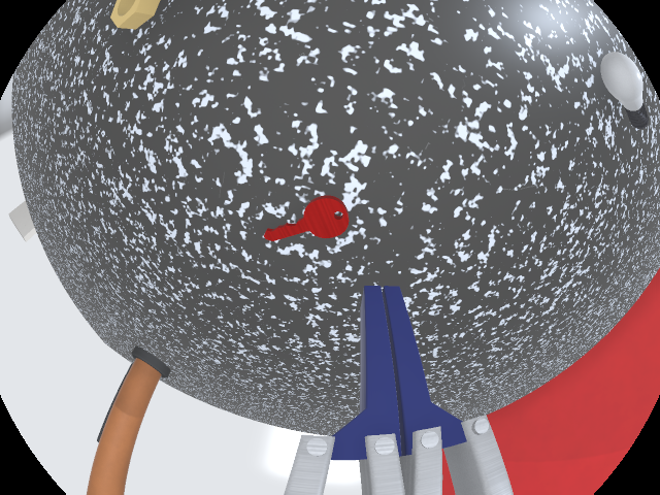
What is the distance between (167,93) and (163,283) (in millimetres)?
144

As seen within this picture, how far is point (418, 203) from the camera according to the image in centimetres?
9.3

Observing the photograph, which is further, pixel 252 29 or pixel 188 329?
pixel 188 329

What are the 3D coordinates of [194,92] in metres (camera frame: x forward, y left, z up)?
(0.070, 0.060, 0.069)

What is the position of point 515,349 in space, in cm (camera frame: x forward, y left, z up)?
(16.5, -19.7, -10.8)

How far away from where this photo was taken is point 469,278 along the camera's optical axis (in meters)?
0.115

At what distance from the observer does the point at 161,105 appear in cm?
7.2

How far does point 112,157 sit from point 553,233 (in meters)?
0.280

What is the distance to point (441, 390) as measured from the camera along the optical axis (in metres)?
0.226

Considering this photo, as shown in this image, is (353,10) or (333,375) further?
(333,375)

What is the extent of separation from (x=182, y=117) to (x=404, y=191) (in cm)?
10.8

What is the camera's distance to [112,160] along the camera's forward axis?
89 millimetres

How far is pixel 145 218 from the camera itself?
11.2cm

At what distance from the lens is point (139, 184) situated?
98 millimetres

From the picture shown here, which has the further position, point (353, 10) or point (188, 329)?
point (188, 329)

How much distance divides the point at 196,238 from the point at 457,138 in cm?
14.3

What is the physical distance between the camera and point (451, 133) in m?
0.073
